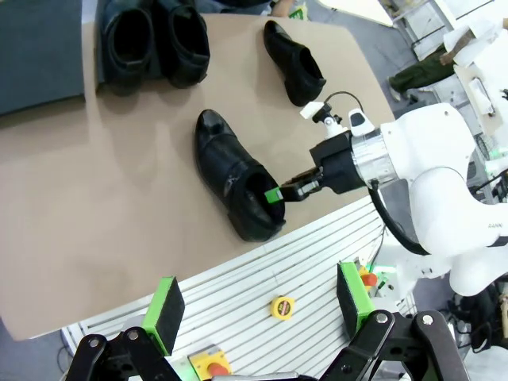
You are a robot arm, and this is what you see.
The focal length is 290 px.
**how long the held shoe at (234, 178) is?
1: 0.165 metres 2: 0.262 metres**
2

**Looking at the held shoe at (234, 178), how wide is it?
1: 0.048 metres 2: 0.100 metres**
2

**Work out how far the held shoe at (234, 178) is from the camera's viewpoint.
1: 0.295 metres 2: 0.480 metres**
2

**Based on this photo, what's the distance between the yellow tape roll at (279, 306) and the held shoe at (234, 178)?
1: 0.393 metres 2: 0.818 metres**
1

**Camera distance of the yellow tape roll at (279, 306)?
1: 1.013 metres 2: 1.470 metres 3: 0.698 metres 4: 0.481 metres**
3

